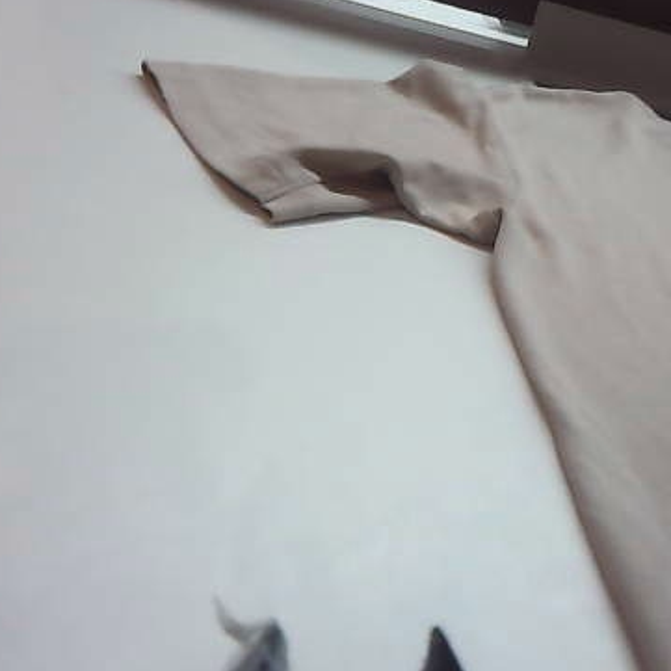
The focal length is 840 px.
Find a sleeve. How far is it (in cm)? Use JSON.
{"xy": [309, 145], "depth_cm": 46.3}
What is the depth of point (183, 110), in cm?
48.9
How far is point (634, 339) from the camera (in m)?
0.42
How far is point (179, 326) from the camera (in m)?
0.34
